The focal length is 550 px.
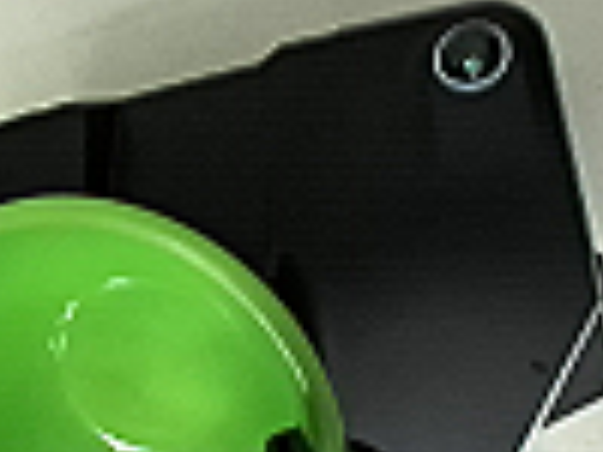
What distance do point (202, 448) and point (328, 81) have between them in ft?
1.125

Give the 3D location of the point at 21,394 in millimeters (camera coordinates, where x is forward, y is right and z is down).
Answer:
(170, -92, 56)

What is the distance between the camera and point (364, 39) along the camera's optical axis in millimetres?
451

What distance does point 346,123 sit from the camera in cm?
44.6

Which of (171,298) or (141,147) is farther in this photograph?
(141,147)

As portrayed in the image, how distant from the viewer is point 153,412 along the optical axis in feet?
0.583

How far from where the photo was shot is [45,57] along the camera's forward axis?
0.892 meters

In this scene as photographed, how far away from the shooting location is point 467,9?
430mm

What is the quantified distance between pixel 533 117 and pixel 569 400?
20.2 centimetres

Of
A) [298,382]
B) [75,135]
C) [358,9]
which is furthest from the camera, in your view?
[358,9]

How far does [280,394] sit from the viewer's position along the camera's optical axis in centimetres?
16.2

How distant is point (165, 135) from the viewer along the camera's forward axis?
56.2 cm

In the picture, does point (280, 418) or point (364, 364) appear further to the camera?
point (364, 364)

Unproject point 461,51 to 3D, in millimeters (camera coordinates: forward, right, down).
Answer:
(424, 119, -132)

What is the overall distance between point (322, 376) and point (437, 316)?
0.266m

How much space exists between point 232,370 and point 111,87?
2.577ft

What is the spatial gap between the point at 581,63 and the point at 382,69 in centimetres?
35.0

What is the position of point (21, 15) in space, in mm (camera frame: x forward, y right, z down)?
(909, -494, -374)

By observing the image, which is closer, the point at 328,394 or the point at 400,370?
the point at 328,394

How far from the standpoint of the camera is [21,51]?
2.973ft

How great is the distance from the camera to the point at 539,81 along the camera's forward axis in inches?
16.28

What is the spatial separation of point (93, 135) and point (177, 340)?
439 mm

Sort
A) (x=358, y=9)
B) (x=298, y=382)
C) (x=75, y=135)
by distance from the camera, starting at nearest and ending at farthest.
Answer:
(x=298, y=382)
(x=75, y=135)
(x=358, y=9)
